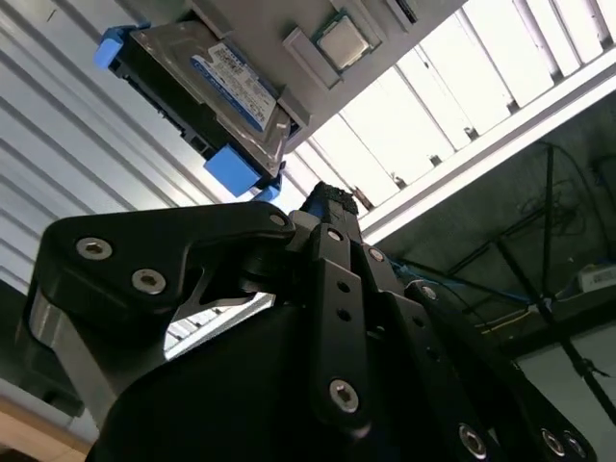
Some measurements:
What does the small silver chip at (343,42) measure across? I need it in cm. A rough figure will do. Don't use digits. Three centimetres
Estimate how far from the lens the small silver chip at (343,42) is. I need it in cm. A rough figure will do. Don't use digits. Thirty centimetres
